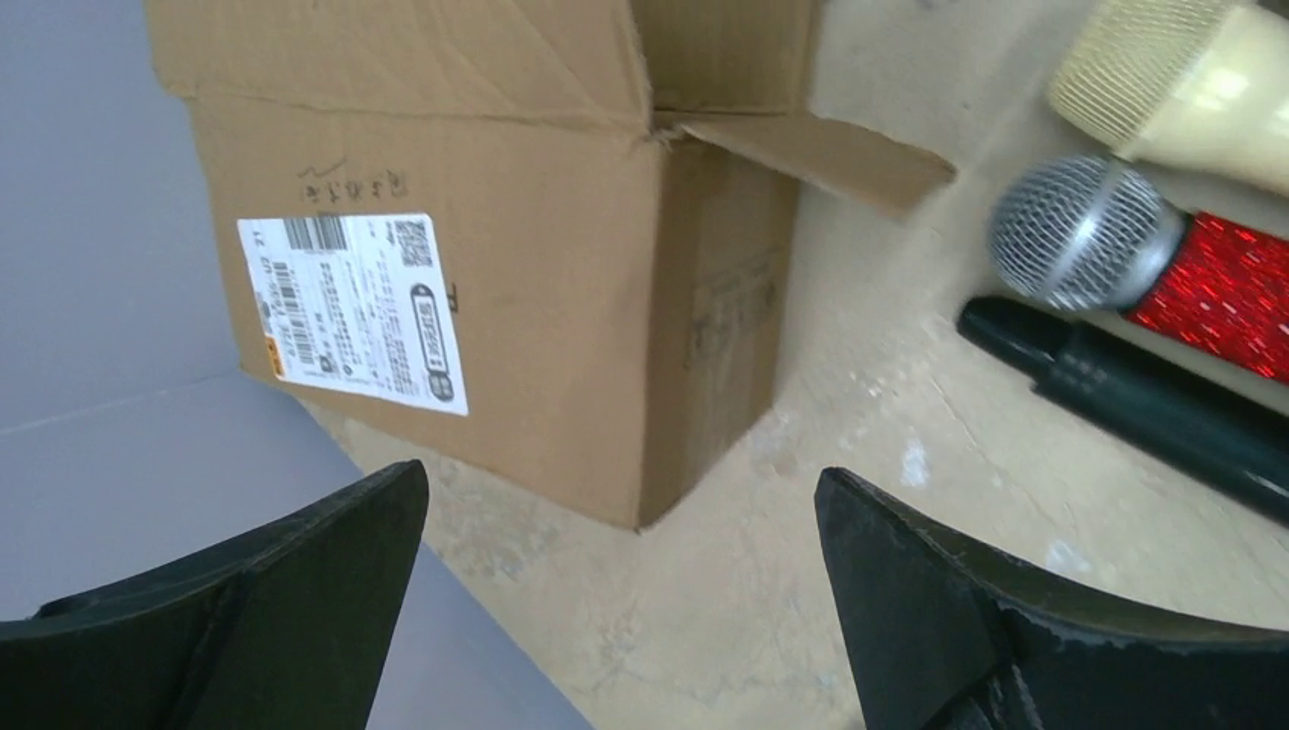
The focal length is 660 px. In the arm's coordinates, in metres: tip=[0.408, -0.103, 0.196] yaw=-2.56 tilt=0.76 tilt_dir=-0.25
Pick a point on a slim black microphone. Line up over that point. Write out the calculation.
Slim black microphone: at (1215, 434)
Spot straight below the gripper: (850, 324)
Error right in the image ≈ 0.129 m
Error up in the image ≈ -0.014 m
Image right, in the arm's axes = (cos(yaw), sin(yaw)) = (cos(-2.56), sin(-2.56)) = (-0.836, -0.549)
Image up, in the arm's axes = (-sin(yaw), cos(yaw)) = (0.549, -0.836)
Move = error right × image right + error up × image up = 0.129 × (-0.836, -0.549) + (-0.014) × (0.549, -0.836) = (-0.116, -0.059) m
Target = tip + move = (0.408, -0.103) + (-0.116, -0.059) = (0.292, -0.162) m
Distance to move = √((-0.116)² + (-0.059)²) = 0.130 m
Lined up before moving (within 0.02 m)? 0.130 ≥ 0.02, so no
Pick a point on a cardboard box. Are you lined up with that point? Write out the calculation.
Cardboard box: at (579, 140)
Spot straight below the gripper: (850, 324)
Error right in the image ≈ -0.044 m
Error up in the image ≈ 0.073 m
Image right, in the arm's axes = (cos(yaw), sin(yaw)) = (cos(-2.56), sin(-2.56)) = (-0.836, -0.549)
Image up, in the arm's axes = (-sin(yaw), cos(yaw)) = (0.549, -0.836)
Move = error right × image right + error up × image up = -0.044 × (-0.836, -0.549) + 0.073 × (0.549, -0.836) = (0.077, -0.037) m
Target = tip + move = (0.408, -0.103) + (0.077, -0.037) = (0.485, -0.140) m
Distance to move = √(0.077² + (-0.037)²) = 0.085 m
Lined up (within 0.02 m)? 0.085 ≥ 0.02, so no
